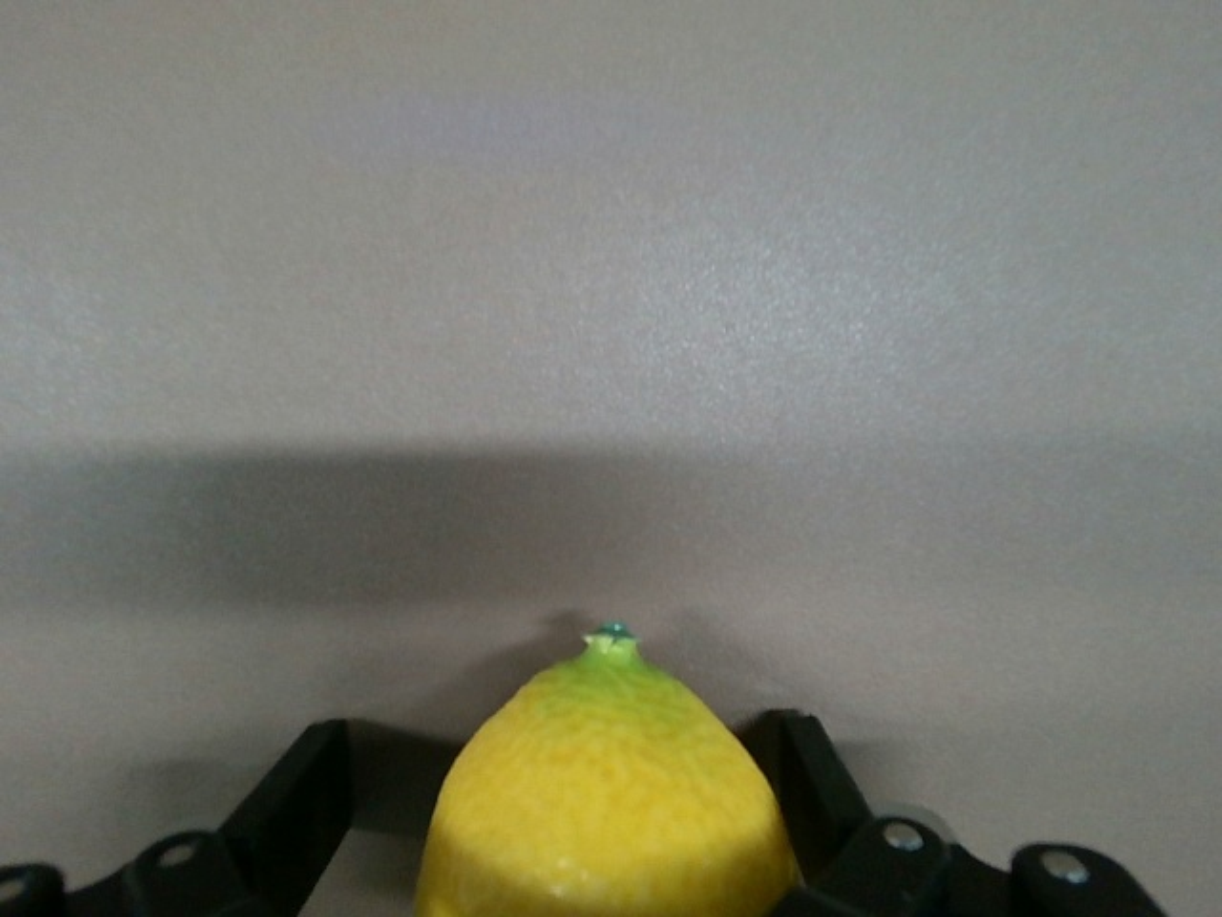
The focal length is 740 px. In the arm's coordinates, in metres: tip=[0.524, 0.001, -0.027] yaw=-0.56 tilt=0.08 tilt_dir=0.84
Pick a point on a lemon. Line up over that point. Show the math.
Lemon: at (608, 803)
Spot straight below the gripper: (566, 730)
Offset right in the picture ≈ 0.008 m
Offset up in the picture ≈ 0.015 m, after correcting for the viewing angle (in raw pixels, the point is below the landing spot)
Picture right, in the arm's axes = (cos(yaw), sin(yaw)) = (cos(-0.56), sin(-0.56)) = (0.847, -0.531)
Picture up, in the arm's axes = (-sin(yaw), cos(yaw)) = (0.531, 0.847)
Move = offset right × picture right + offset up × picture up = 0.008 × (0.847, -0.531) + 0.015 × (0.531, 0.847) = (0.015, 0.008) m
New position = tip + move = (0.524, 0.001) + (0.015, 0.008) = (0.539, 0.009) m
Length of the move = √(0.015² + 0.008²) = 0.017 m
Lined up before moving (within 0.02 m)? 0.017 < 0.02, so yes
